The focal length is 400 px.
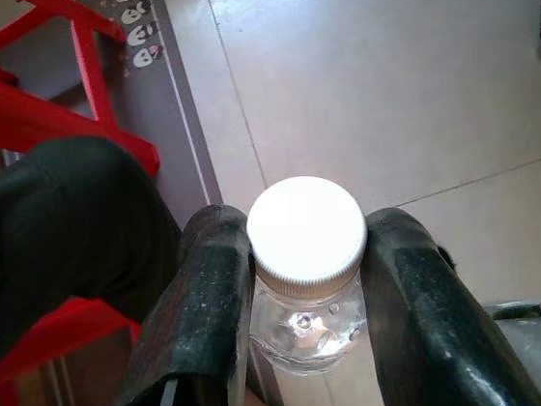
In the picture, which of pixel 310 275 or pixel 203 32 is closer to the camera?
pixel 310 275

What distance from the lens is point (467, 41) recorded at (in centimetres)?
62.6

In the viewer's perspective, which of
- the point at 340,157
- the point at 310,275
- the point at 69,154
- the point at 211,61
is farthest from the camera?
the point at 211,61

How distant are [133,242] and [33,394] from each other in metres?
0.71

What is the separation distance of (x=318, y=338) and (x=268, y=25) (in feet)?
2.38

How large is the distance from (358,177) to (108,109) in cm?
46.6

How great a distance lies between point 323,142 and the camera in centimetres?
68.2

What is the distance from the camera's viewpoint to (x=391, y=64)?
0.66 metres

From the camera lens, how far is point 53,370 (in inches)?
33.87

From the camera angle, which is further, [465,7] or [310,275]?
[465,7]

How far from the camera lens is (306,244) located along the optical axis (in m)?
0.09

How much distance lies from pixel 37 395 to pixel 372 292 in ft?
3.26

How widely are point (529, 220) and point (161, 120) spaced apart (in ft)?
2.23

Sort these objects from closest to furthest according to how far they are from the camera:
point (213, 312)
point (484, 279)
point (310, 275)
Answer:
1. point (213, 312)
2. point (310, 275)
3. point (484, 279)

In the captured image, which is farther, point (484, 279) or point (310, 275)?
point (484, 279)

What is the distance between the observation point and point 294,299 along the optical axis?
0.09 metres

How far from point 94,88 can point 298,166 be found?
1.288 feet

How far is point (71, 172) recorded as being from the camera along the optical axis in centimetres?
29.6

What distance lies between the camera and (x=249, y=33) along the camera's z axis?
74.9cm

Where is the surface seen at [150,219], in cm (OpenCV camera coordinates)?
(-11.3, 1.6, 36.9)

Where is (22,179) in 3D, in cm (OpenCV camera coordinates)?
(-17.0, -1.6, 27.1)

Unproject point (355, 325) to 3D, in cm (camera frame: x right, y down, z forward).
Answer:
(2.5, 3.6, 11.4)

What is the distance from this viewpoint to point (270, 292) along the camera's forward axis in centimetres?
9.4
